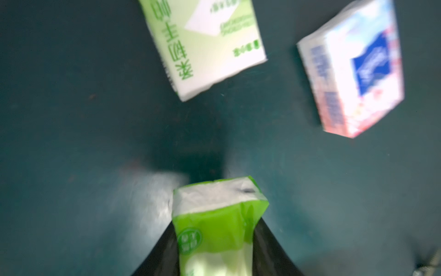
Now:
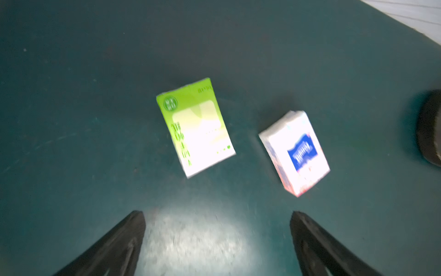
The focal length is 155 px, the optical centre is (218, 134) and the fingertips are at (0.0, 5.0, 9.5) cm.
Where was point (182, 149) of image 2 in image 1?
[168, 39]
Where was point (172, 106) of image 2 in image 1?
out of view
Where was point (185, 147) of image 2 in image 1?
[174, 35]
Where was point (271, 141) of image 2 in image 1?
[328, 41]
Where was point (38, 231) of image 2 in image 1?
out of view
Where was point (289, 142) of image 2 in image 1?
[357, 45]
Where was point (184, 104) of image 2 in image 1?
out of view
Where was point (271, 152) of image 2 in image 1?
[320, 68]
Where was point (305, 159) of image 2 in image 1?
[375, 79]
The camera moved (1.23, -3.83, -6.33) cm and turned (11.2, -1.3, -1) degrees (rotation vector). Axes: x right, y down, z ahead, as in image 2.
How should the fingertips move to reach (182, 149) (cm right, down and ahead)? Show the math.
Match in image 1: (168, 39)
Lens distortion: small
Without the rotation = (168, 39) rotated by (-11.2, 1.3, 1) degrees = (177, 76)
Shift in y = 76 - 149 = -73 px
Pixels from centre = 76 - 134 = -58 px
Depth = (focal length * move down - pixels from centre * move ahead) / shift = (155 * (-3.83) - (-58) * (-6.33)) / (-73) = (-593.65 - 367.14) / (-73) = -960.79 / (-73) = 13.2 cm
Right of the camera = (x - centre x) * depth / focal length = (182 - 218) * 13.2 / 155 = -3.1 cm
Down from the camera = (y - centre y) * depth / focal length = (149 - 134) * 13.2 / 155 = 1.3 cm
Offset = (right, down, depth) - fingertips = (-3.1, 1.3, 13.2) - (0.0, 5.0, 9.5) = (-3.1, -3.7, 3.7) cm
If I closed now, would that point be between the fingertips? no
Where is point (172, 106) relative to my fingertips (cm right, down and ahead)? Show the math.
Match in image 1: out of view, so can't triangulate
Depth by eye: about 13.5 cm
Right of the camera = (x - centre x) * depth / focal length = (172 - 218) * 13.5 / 155 = -4.0 cm
Down from the camera = (y - centre y) * depth / focal length = (106 - 134) * 13.5 / 155 = -2.4 cm
Offset = (right, down, depth) - fingertips = (-4.0, -2.4, 13.5) - (0.0, 5.0, 9.5) = (-4.0, -7.4, 4.0) cm
If I closed now, would that point be between the fingertips? no
